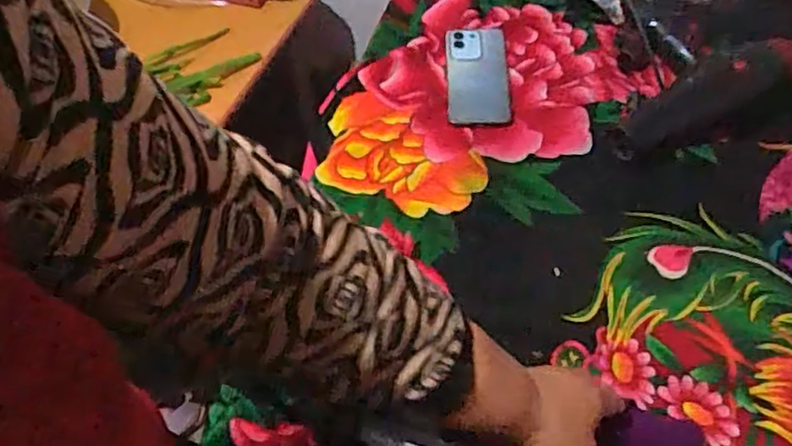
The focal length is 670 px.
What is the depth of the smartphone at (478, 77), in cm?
84.2
